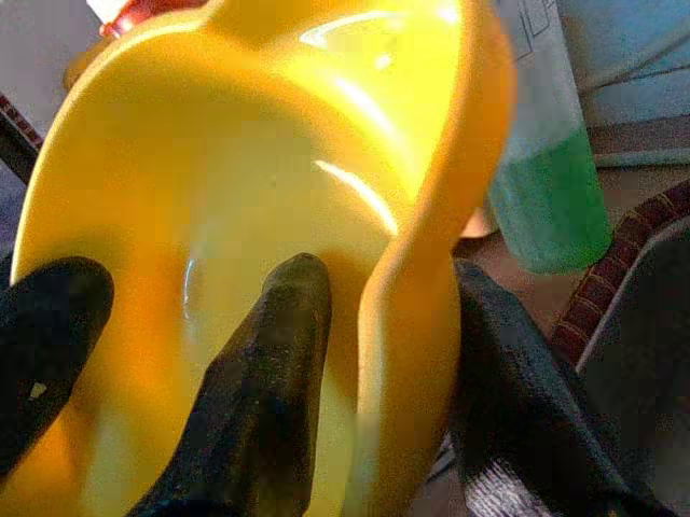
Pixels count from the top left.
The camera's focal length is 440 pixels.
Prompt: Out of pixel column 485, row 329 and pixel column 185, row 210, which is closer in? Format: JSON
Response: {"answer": "pixel column 485, row 329"}

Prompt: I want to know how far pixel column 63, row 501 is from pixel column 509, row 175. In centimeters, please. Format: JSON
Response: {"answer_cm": 23.3}

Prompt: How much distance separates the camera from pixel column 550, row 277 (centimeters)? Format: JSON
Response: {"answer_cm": 26.7}

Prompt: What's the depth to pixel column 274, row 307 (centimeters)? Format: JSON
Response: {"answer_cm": 7.3}

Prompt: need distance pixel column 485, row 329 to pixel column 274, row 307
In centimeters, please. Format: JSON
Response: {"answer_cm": 3.4}

